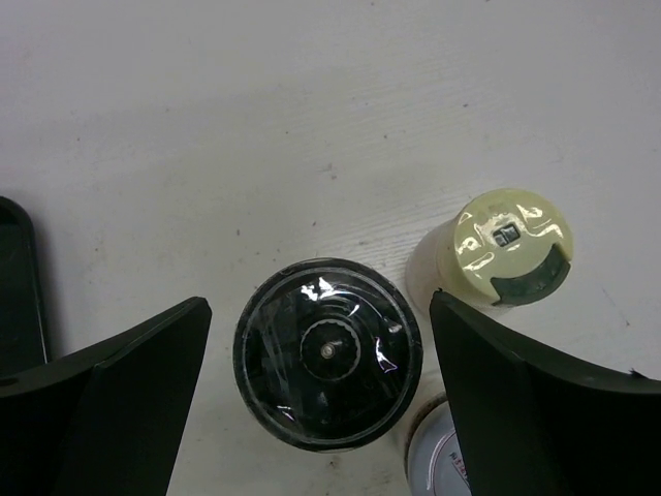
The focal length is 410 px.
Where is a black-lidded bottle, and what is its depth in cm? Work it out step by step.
Pixel: (328, 367)
Edges: (327, 261), (327, 450)
Span in the image = 450 - 261 = 189 px
Physical span ≈ 6.0 cm
Depth = focal length × physical span / span in the image = 410 × 6.0 / 189 = 13.0 cm
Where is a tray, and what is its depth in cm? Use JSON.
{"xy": [16, 278], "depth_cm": 28.4}
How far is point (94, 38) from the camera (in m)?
0.318
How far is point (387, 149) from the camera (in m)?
0.283
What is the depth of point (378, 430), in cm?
13.1
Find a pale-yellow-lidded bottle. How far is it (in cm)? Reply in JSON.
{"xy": [506, 248], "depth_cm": 15.9}
